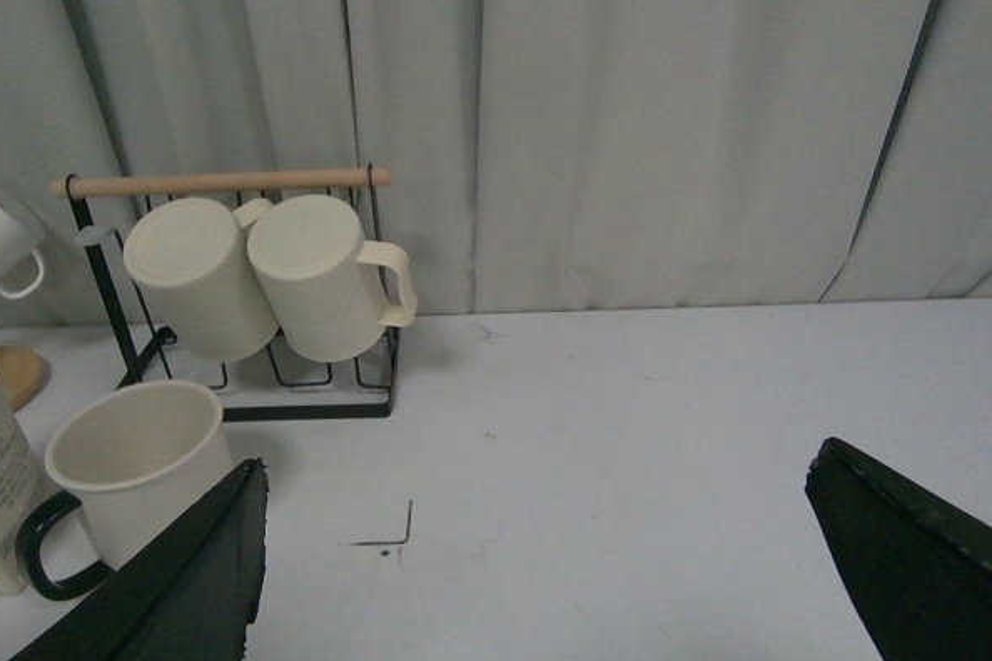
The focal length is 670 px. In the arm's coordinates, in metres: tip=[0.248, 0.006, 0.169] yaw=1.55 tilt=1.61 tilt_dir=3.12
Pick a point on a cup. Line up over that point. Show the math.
Cup: pixel (314, 259)
Where the gripper would land: below the image
Offset right in the image ≈ -0.104 m
Offset up in the image ≈ 0.310 m
Image right, in the arm's axes = (cos(yaw), sin(yaw)) = (cos(1.55), sin(1.55)) = (0.021, 1.000)
Image up, in the arm's axes = (-sin(yaw), cos(yaw)) = (-1.000, 0.021)
Move = offset right × image right + offset up × image up = -0.104 × (0.021, 1.000) + 0.310 × (-1.000, 0.021) = (-0.312, -0.097) m
Target = tip + move = (0.248, 0.006) + (-0.312, -0.097) = (-0.064, -0.091) m
Length of the move = √((-0.312)² + (-0.097)²) = 0.327 m
Lined up already (within 0.02 m)? 0.327 ≥ 0.02, so no
